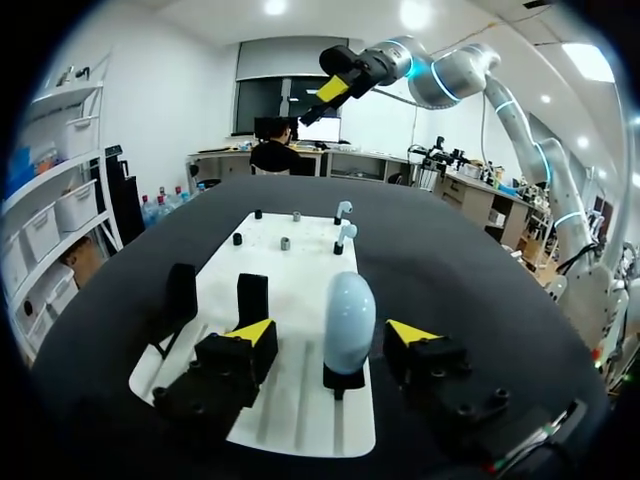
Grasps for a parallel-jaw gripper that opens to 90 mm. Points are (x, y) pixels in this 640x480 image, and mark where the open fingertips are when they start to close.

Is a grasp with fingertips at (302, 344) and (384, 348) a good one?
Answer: Yes

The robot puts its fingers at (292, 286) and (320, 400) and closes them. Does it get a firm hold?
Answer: No

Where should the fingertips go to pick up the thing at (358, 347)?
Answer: [[300, 339], [385, 342]]

